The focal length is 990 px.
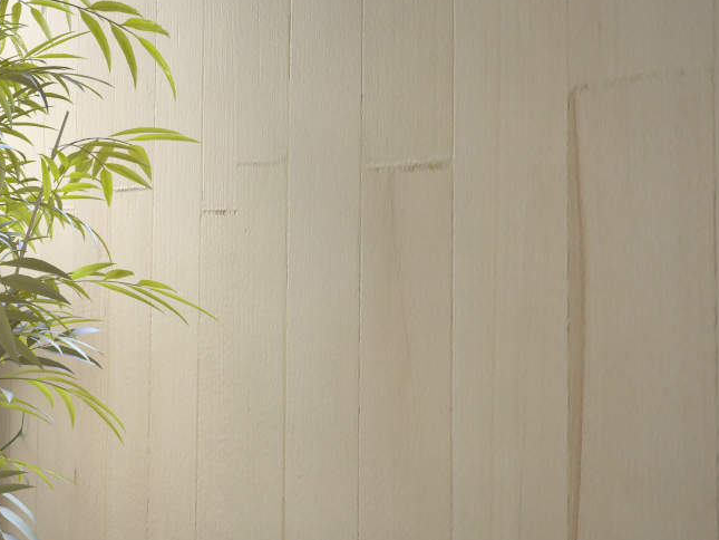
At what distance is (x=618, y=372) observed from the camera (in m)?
1.12

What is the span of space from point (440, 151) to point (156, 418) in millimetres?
891

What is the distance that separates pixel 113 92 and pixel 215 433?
78 centimetres

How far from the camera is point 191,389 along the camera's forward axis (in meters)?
1.81

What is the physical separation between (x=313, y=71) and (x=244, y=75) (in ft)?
0.64

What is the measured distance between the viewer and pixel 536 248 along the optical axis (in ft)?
3.96

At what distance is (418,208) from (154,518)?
36.5 inches

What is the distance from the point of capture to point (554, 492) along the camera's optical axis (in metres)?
1.19

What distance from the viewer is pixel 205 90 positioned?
1769mm

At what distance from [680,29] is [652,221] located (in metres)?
0.21

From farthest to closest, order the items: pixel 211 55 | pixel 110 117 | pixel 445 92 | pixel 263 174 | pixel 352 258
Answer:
1. pixel 110 117
2. pixel 211 55
3. pixel 263 174
4. pixel 352 258
5. pixel 445 92

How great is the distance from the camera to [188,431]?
5.97 feet

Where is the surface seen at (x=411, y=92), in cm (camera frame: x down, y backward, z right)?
(-25, -136, 7)

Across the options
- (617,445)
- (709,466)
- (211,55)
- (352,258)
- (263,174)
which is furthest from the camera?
(211,55)

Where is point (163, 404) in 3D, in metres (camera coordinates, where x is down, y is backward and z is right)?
(0.26, -1.89, -0.38)

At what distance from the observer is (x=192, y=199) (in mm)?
1807

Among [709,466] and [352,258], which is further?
[352,258]

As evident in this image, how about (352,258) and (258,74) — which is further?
(258,74)

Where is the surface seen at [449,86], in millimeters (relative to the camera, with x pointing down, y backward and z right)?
(-244, -1308, 120)

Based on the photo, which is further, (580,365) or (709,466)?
(580,365)

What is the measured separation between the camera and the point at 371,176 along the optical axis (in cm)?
143

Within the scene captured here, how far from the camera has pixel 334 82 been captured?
1.49 meters

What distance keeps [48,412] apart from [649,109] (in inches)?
66.2
